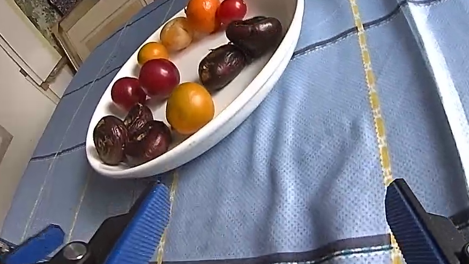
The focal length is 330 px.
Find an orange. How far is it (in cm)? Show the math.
Position in the image: (188, 105)
Edge pixels: (169, 123), (208, 91)
Size in the image = √((208 − 169)² + (123 − 91)²) = 50 px
Real size ≈ 3.7 cm
Depth = focal length × real size ÷ size in the image = 330 × 3.7 ÷ 50 = 24.4 cm
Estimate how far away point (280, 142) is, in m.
0.212
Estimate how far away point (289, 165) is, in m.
0.196
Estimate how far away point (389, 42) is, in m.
0.219
